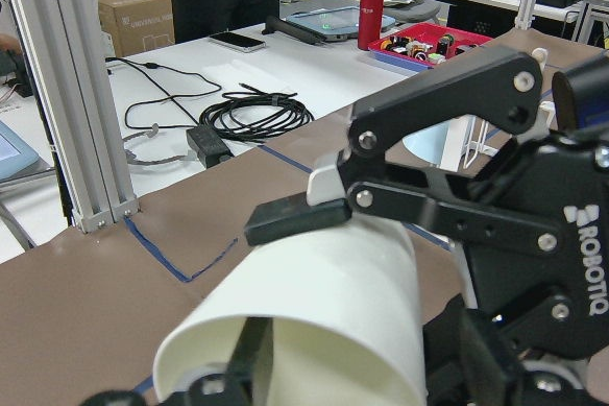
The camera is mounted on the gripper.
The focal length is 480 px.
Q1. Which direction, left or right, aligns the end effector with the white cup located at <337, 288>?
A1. Pretty sure it's left.

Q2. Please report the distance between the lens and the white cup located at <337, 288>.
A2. Somewhere near 13.2 cm.

